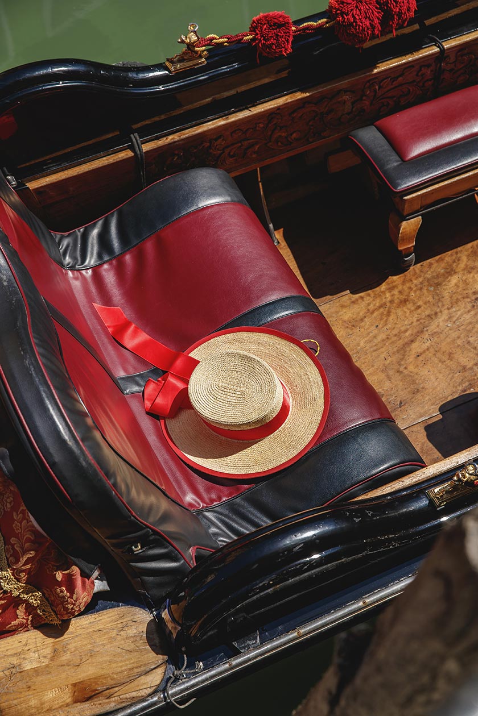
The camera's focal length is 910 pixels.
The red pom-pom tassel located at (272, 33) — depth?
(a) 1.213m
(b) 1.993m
b
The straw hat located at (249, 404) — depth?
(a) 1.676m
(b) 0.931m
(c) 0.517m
a
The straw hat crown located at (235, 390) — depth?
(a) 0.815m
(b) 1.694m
b
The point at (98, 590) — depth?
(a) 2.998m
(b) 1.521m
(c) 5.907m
b
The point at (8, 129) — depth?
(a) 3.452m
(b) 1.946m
b
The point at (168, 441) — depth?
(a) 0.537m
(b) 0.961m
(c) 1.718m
c
